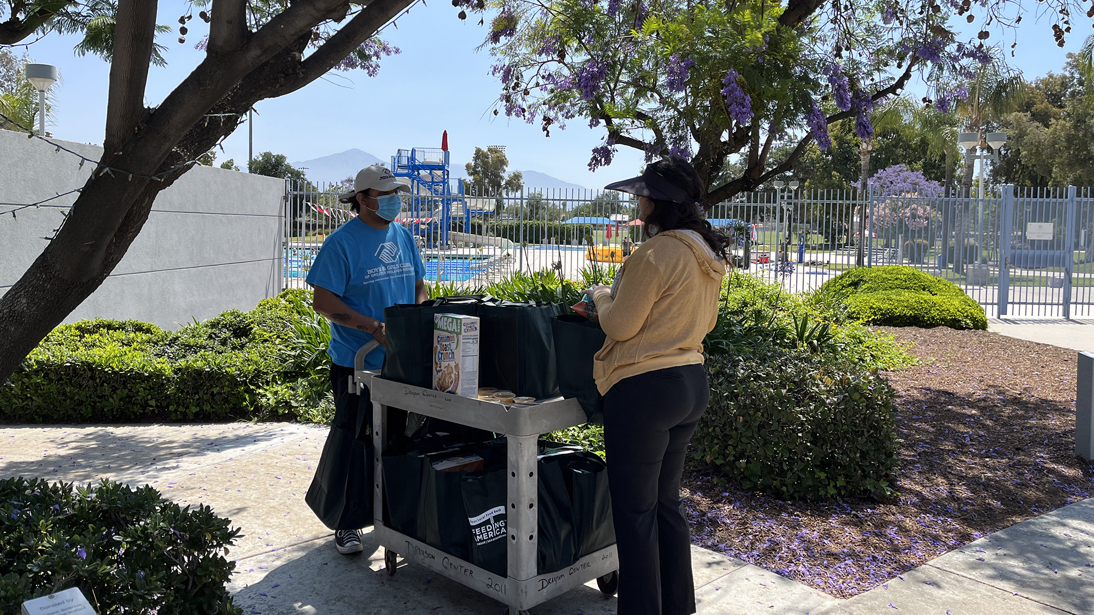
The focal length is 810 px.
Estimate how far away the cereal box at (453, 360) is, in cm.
328.3
